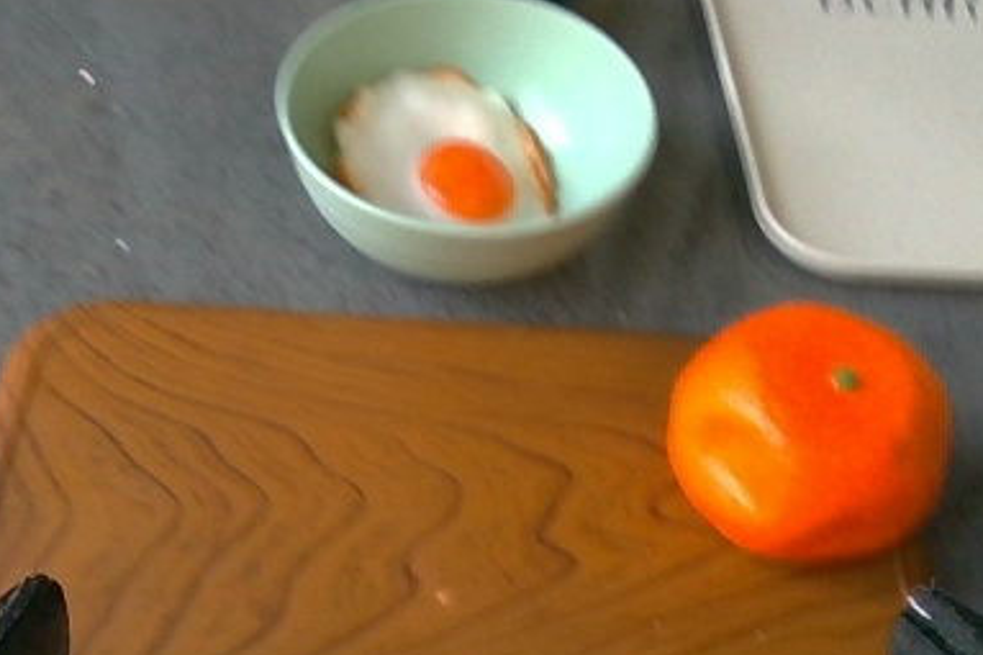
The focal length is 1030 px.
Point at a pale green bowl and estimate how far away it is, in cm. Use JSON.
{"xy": [571, 80], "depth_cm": 39.5}
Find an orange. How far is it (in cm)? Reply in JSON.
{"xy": [809, 419], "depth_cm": 26.6}
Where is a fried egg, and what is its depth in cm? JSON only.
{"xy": [435, 145], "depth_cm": 38.3}
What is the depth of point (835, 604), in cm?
29.5
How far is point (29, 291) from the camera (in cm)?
36.9
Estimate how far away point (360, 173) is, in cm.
37.0
